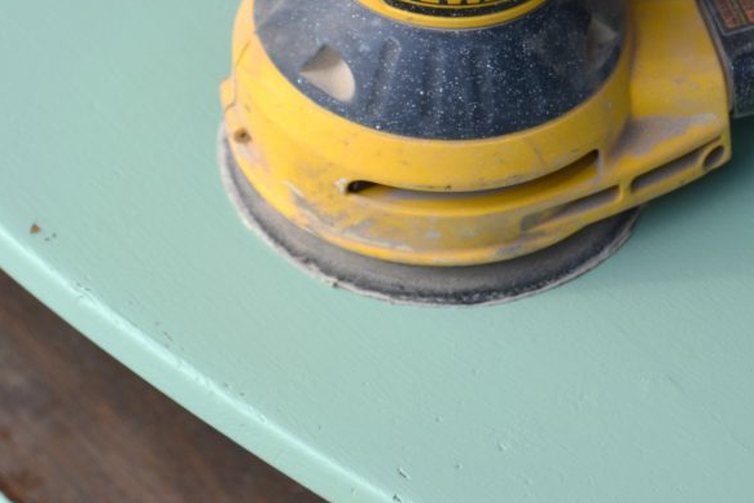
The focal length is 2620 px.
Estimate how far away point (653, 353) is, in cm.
77.6
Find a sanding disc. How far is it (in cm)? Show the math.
Location: (422, 275)
Edge pixels: (244, 219), (597, 263)
Apparent size = √((597 − 244)² + (263 − 219)²) = 356 px
Physical size ≈ 10.8 cm
Depth = focal length × physical size ÷ apparent size = 2620 × 10.8 ÷ 356 = 79.5 cm
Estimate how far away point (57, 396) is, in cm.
99.1
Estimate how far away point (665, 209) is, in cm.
81.7
